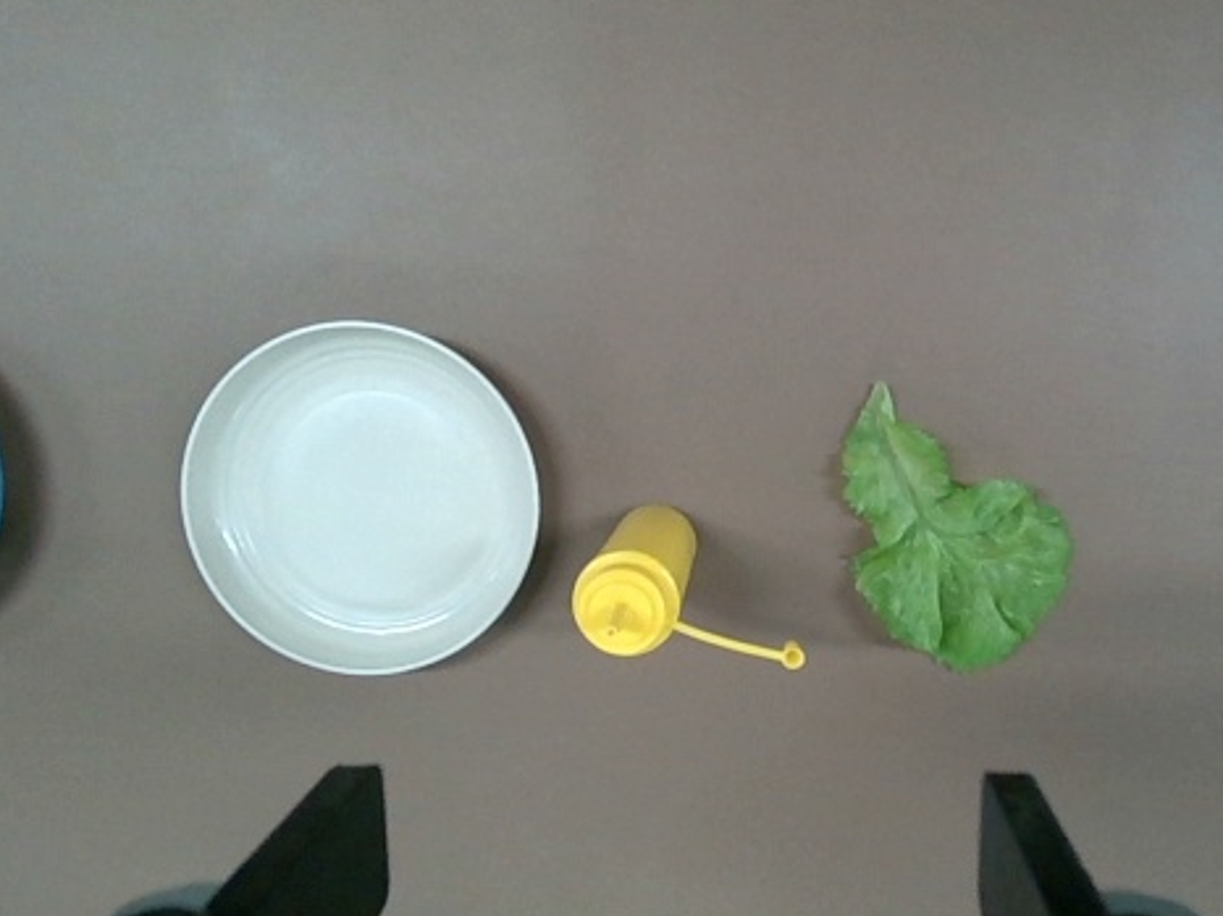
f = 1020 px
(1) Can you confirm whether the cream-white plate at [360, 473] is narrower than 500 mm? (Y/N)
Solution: Y
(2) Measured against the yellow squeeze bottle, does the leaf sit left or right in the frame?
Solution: right
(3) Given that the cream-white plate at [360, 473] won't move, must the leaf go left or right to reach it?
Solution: left
